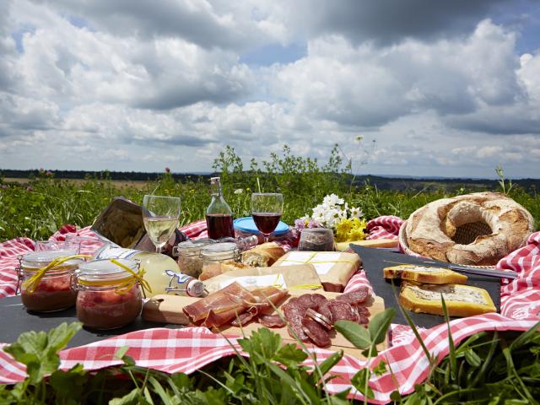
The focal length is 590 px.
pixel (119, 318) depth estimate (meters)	0.827
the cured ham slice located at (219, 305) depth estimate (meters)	0.839
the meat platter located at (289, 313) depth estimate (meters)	0.834
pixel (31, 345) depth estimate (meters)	0.631
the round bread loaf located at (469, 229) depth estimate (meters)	1.420
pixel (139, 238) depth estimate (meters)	1.193
